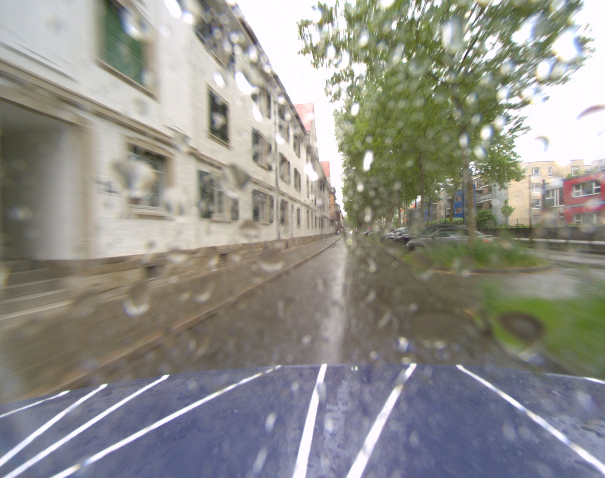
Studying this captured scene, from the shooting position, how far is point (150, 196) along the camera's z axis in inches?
298

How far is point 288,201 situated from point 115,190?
1291cm

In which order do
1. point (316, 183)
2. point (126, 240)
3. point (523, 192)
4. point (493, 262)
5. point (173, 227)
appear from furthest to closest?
point (523, 192) > point (316, 183) > point (493, 262) > point (173, 227) > point (126, 240)

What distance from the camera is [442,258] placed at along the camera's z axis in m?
9.52

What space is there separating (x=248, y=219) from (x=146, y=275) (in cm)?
587

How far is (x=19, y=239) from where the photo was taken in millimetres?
5637

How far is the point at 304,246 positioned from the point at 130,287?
1605 cm

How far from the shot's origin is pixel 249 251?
1205cm

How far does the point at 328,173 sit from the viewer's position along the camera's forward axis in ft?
159

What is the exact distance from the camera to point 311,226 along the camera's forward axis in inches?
1086

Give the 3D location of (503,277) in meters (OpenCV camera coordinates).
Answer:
(6.17, 1.19, 7.59)

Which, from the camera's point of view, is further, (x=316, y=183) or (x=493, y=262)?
(x=316, y=183)

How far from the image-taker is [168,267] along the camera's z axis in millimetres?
7158

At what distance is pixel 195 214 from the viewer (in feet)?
28.2

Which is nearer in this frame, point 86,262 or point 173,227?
point 86,262

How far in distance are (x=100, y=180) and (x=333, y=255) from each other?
1236 cm

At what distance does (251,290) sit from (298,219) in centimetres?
1510

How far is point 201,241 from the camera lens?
8.85 meters

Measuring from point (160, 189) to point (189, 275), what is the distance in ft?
8.27

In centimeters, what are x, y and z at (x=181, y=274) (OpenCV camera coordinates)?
(-330, 99, 766)

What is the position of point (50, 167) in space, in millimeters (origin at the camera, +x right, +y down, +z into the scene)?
(-4676, -1340, 5339)

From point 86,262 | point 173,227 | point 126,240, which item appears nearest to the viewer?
point 86,262

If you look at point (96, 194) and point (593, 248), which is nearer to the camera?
point (96, 194)
